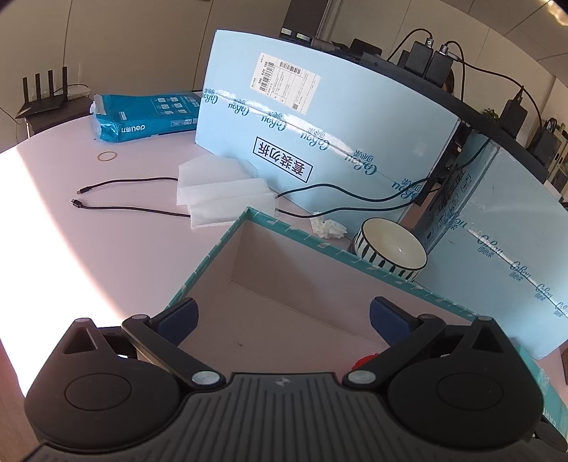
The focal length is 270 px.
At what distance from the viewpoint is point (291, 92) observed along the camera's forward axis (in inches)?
15.55

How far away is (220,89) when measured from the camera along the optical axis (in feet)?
1.531

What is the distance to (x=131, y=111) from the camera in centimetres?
51.0

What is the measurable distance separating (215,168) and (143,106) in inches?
12.55

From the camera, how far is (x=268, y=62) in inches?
15.22

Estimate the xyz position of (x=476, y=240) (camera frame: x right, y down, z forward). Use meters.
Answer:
(0.304, 0.004, 0.336)

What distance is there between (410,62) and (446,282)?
39.7 cm

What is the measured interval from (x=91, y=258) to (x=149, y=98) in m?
0.499

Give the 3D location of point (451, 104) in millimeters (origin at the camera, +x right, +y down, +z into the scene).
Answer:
(273, -217, 325)

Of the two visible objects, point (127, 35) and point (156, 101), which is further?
point (127, 35)

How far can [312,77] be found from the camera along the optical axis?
1.189 ft

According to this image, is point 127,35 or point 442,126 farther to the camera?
point 127,35

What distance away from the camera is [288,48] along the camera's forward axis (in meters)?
0.354

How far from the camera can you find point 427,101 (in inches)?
11.28

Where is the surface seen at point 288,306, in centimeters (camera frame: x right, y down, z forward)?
(0.7, 8.3, 31.9)

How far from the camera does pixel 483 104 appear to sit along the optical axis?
2.484 metres

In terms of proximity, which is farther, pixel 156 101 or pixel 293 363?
pixel 156 101

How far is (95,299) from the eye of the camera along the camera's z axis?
0.247m

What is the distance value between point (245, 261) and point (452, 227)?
31.1 centimetres

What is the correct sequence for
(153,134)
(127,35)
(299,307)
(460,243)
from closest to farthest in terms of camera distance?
(299,307)
(460,243)
(153,134)
(127,35)

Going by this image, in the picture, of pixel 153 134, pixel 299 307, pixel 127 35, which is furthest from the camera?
pixel 127 35

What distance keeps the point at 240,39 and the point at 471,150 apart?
1.496 ft

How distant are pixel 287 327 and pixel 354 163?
0.866 ft
